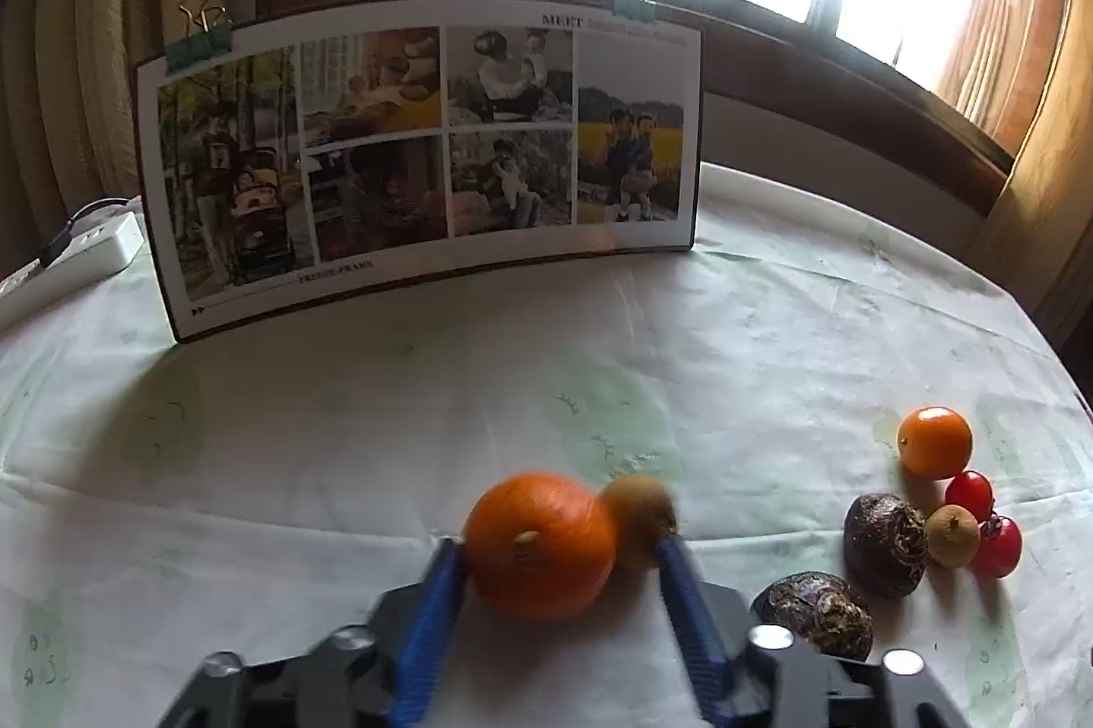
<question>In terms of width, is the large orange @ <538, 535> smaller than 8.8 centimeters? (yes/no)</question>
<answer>yes</answer>
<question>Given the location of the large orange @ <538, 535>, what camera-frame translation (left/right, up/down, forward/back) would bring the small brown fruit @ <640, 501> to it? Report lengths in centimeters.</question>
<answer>left 2.6 centimeters, down 0.4 centimeters, back 2.1 centimeters</answer>
